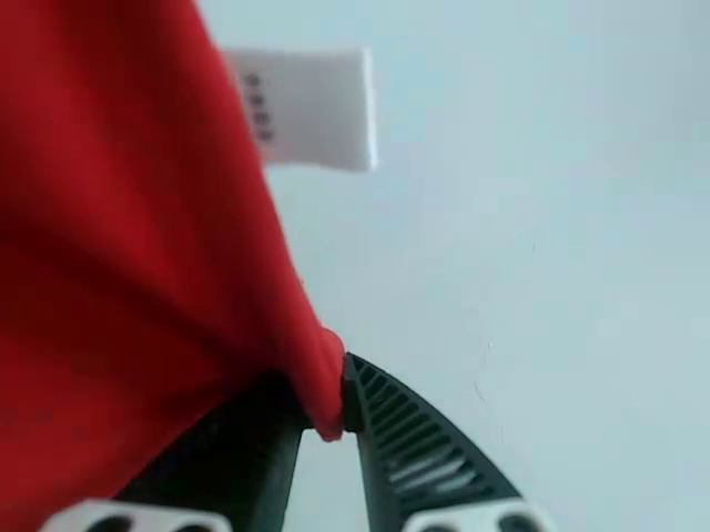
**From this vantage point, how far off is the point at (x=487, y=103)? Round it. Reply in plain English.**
From the lens, the point at (x=487, y=103) is about 33 centimetres away.

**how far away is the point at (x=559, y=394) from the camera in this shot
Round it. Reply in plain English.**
The distance between the lens and the point at (x=559, y=394) is 34 centimetres.

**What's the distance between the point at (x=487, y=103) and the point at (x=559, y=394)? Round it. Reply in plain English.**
The distance from the point at (x=487, y=103) to the point at (x=559, y=394) is 20 centimetres.

